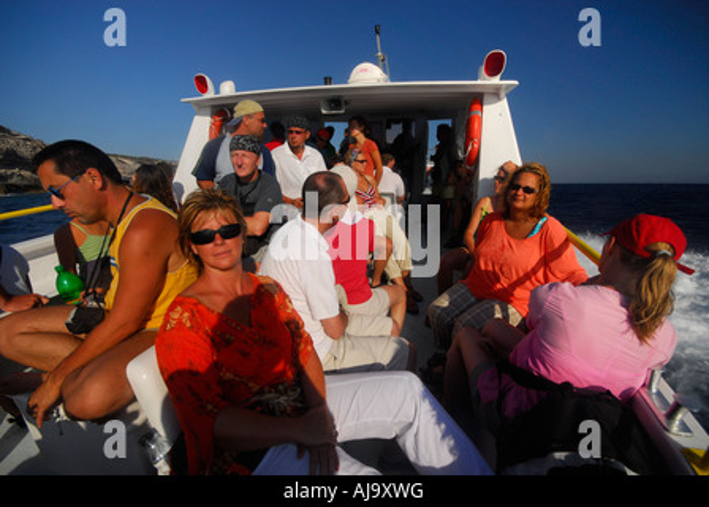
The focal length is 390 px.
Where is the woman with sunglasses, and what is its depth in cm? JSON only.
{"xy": [279, 374], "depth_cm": 117.2}
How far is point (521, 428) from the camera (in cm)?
104.4
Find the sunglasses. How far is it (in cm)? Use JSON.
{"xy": [212, 233], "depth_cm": 112.5}
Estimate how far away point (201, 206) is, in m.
1.143
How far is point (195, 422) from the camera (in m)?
0.968
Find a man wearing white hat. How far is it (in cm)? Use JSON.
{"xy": [296, 160], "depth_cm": 261.6}
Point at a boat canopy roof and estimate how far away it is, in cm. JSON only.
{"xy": [366, 97], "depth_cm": 331.4}
